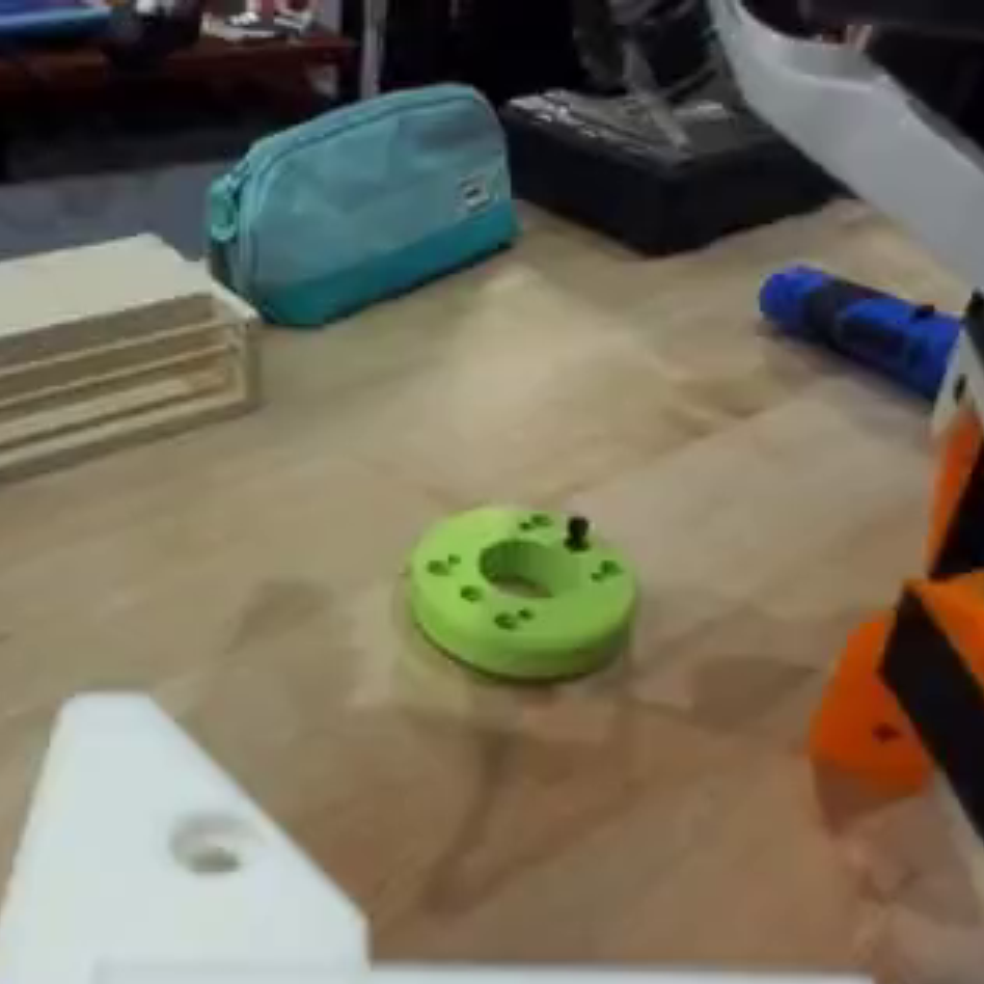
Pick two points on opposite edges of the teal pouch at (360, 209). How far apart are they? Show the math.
Real span ≈ 10.5 cm
Edges: (324, 118), (394, 294)
Span in pixels = √((394 - 324)² + (294 - 118)²) = 189 px
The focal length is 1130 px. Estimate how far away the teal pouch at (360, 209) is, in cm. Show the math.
Depth = focal length · real span / span in pixels = 1130 · 10.5 / 189 = 62.8 cm
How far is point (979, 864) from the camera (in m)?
0.37
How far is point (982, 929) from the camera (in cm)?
34.9
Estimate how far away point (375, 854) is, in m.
0.35
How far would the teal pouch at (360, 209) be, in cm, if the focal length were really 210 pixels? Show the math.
Depth = focal length · real span / span in pixels = 210 · 10.5 / 189 = 11.7 cm
